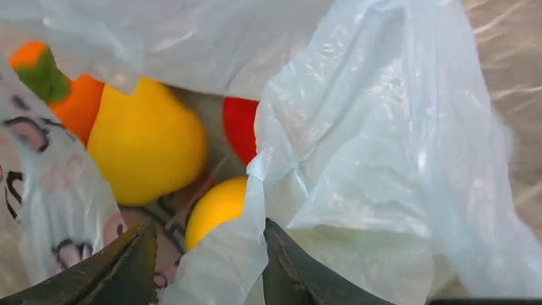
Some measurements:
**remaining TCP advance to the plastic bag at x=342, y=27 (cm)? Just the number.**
10.6

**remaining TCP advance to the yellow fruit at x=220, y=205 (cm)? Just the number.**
4.6

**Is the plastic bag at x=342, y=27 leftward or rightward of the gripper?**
right

